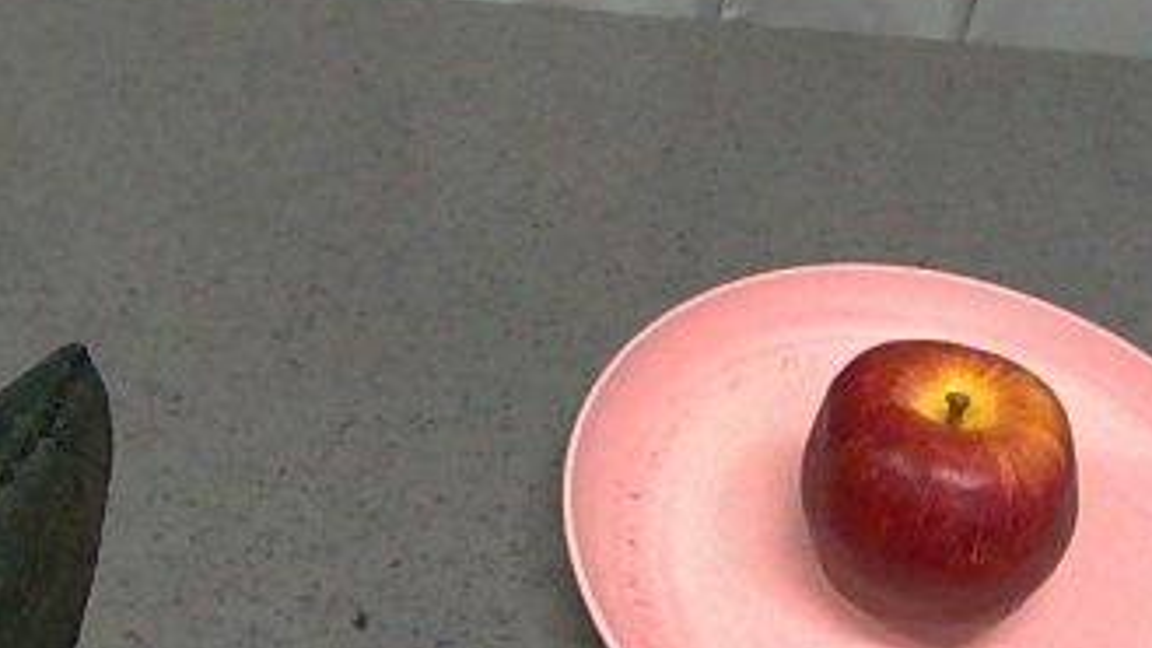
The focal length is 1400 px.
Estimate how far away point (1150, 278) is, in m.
0.570
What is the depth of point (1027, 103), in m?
0.681
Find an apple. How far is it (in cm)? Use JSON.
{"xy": [943, 467], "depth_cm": 37.1}
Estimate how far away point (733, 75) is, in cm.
68.6
